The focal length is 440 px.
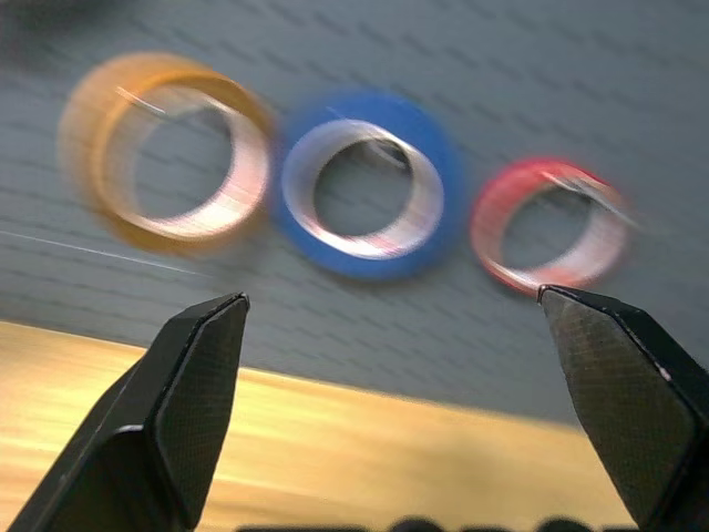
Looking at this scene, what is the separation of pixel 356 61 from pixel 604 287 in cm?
20.5

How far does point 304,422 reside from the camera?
0.319 m

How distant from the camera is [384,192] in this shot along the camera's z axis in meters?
0.255

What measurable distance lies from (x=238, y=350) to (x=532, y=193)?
0.207m

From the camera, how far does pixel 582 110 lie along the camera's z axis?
8.91 inches

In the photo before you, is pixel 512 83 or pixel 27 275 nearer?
pixel 512 83

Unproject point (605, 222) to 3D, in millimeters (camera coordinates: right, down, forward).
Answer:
(152, -26, 256)

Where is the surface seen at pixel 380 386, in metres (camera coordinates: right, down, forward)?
(0.026, 0.096, 0.349)

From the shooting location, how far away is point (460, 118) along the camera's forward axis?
0.754ft

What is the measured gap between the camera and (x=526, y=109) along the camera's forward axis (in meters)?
0.228

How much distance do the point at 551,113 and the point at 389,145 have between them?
8.6 centimetres

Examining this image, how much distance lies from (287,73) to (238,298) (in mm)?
160

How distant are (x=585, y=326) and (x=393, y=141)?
170mm

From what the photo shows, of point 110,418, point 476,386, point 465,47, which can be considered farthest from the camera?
point 476,386

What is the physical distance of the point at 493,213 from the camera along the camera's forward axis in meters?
0.255

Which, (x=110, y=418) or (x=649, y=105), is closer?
(x=110, y=418)

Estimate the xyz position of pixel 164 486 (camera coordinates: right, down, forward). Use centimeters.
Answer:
(-2.7, 3.3, 6.4)

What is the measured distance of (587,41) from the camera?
8.29 inches

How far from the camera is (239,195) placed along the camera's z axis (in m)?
0.248

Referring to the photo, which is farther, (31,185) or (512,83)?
(31,185)

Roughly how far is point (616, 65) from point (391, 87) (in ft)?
0.369

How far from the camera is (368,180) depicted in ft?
0.824

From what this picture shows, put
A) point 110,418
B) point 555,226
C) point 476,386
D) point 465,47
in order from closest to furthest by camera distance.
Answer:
point 110,418 → point 465,47 → point 555,226 → point 476,386
